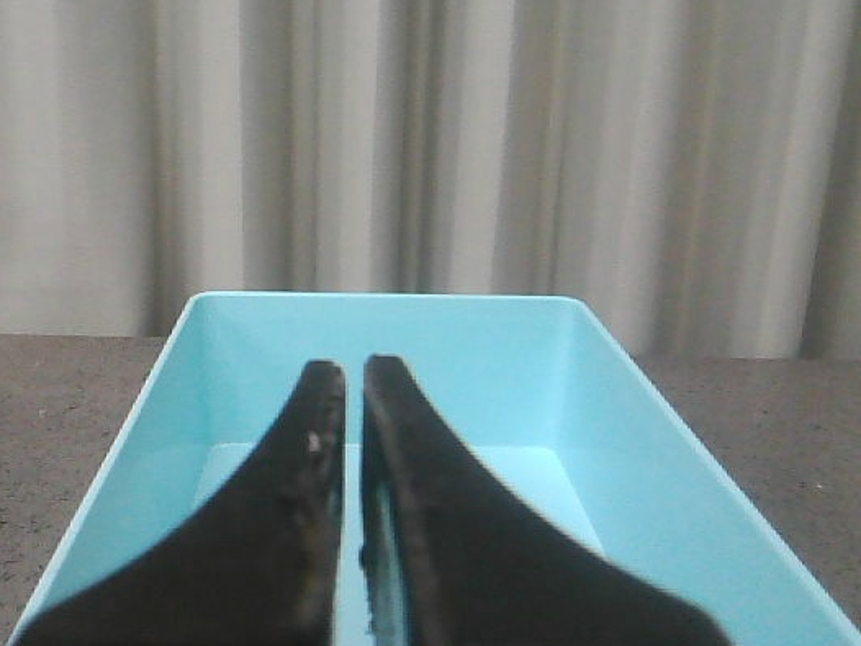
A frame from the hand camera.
Tell me the sideways offset of the open blue box at (236, 355) relative to the end effector. Report lengths in cm. Round it. Use signs: + is right. -> -7
Range to the open blue box at (236, 355) (cm)? Round it. -> 50
